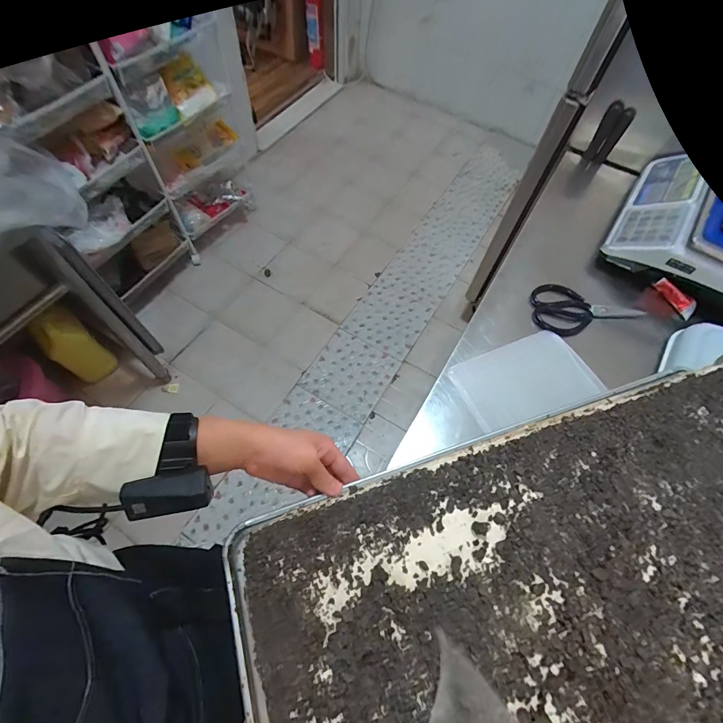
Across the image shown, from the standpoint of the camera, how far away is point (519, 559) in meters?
0.299

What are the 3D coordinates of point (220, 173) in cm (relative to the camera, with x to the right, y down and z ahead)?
(-56.9, -75.9, 147.7)

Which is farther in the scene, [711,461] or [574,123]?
[574,123]

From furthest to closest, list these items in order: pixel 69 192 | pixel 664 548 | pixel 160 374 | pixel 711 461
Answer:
pixel 160 374
pixel 69 192
pixel 711 461
pixel 664 548

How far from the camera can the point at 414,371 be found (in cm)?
141.0

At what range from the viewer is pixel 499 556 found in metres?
0.300

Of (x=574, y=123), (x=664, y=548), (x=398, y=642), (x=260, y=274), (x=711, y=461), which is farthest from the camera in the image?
(x=260, y=274)

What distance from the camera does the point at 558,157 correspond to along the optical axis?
0.875 m

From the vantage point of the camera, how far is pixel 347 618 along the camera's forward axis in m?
0.274

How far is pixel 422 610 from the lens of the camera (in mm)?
280

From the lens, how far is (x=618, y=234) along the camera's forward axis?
65.6 centimetres

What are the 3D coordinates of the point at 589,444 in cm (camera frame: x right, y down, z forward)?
(21.6, 7.9, 34.8)

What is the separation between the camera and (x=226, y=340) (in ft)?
4.453

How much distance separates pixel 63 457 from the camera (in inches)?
11.83

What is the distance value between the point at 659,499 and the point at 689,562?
50 millimetres

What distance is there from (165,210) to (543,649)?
58.61 inches

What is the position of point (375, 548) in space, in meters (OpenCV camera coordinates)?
(0.011, 0.153, 0.301)

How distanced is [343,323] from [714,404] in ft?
4.049

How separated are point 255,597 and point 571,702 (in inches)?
9.31

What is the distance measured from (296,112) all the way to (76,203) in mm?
1659

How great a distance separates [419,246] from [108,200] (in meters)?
1.200

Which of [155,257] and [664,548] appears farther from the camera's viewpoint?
[155,257]

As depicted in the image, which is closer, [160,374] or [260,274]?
[160,374]
